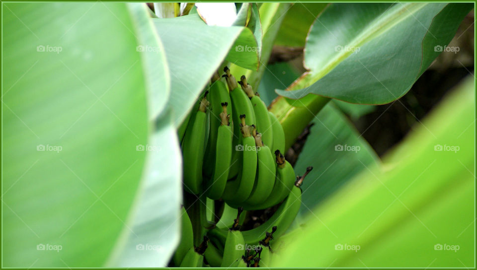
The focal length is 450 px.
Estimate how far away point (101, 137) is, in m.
0.365
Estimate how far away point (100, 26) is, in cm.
38.5
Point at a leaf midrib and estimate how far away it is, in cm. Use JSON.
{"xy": [372, 33], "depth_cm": 77.3}
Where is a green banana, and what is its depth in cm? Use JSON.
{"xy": [236, 112], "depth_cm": 61.9}
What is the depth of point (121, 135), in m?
0.360
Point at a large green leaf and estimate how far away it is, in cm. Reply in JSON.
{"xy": [374, 49], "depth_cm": 69.7}
